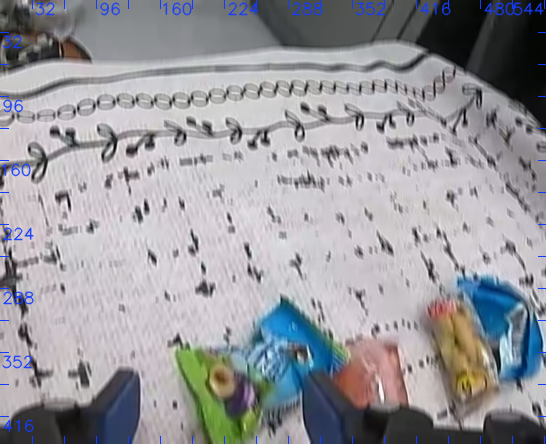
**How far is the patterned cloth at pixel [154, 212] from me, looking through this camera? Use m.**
Approx. 0.25 metres

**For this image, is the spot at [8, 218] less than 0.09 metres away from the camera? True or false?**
False

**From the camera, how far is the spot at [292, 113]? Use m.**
Approx. 0.32 metres

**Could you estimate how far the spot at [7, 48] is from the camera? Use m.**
Approx. 0.82 metres

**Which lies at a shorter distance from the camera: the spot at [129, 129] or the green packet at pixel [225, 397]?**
The green packet at pixel [225, 397]

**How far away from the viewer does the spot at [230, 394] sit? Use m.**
Approx. 0.19 metres

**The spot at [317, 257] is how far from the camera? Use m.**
Approx. 0.25 metres

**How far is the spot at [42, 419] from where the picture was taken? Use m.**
Approx. 0.09 metres

